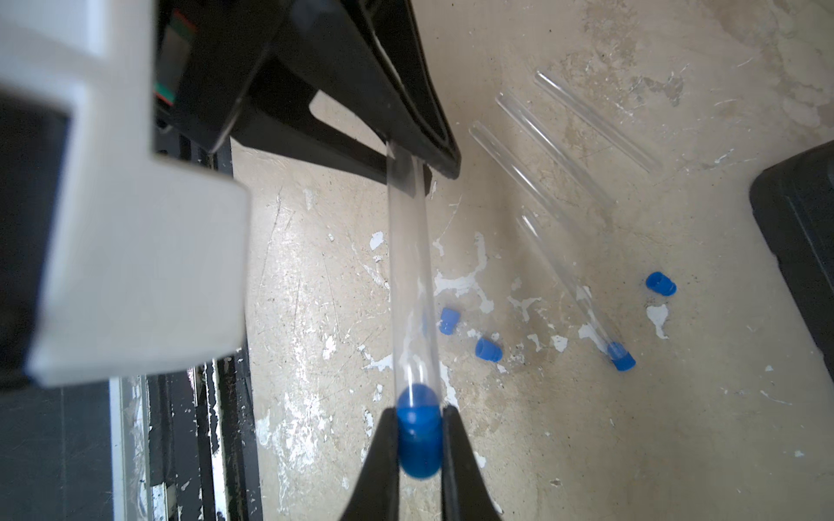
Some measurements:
Out of the blue stopper @ x=418, y=404 and the test tube @ x=600, y=330, which one is the farther away?
=> the test tube
How far do you reckon the blue stopper @ x=418, y=404 is from the test tube @ x=600, y=330? No need to be exact.
=> Roughly 25 cm.
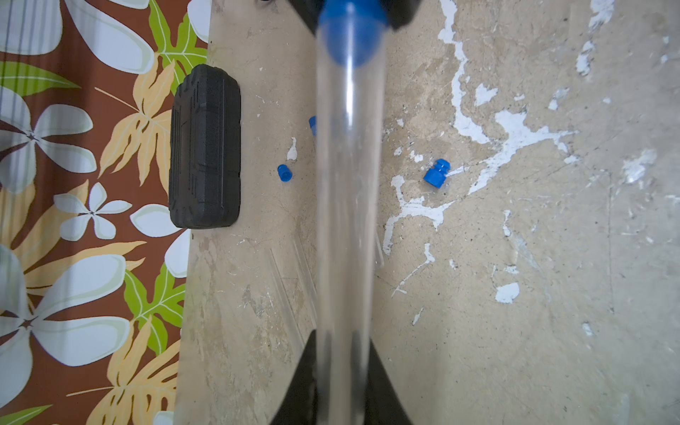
Out of the blue stopper @ x=435, y=177 and the black case @ x=204, y=201, which one is the farther away?
=> the black case
How far do you reckon the blue stopper @ x=435, y=177 is from the black case @ x=204, y=201? No need to be exact.
=> Roughly 32 cm.
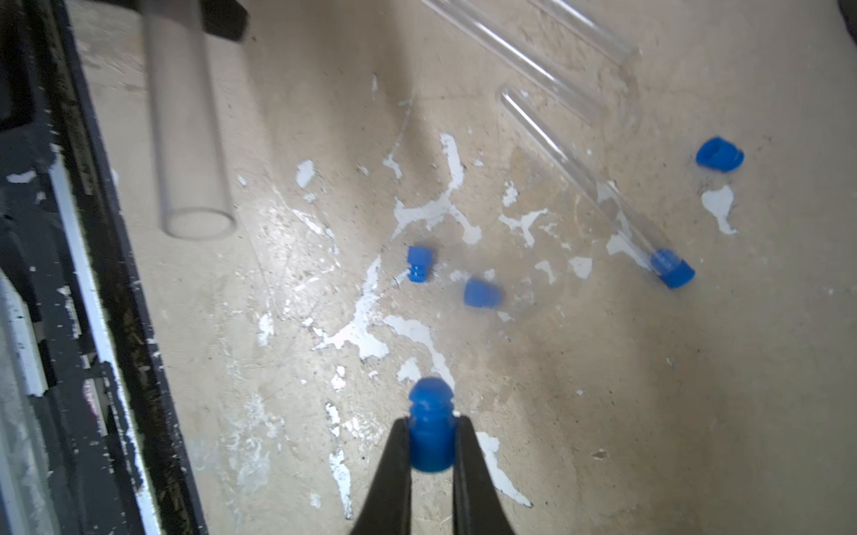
Out of the test tube @ x=653, y=251 and the blue stopper @ x=433, y=422, which one is the farther away?
=> the test tube
How far do you reckon the blue stopper @ x=433, y=422 is from the test tube @ x=653, y=251? No need to be exact.
=> Roughly 18 cm.
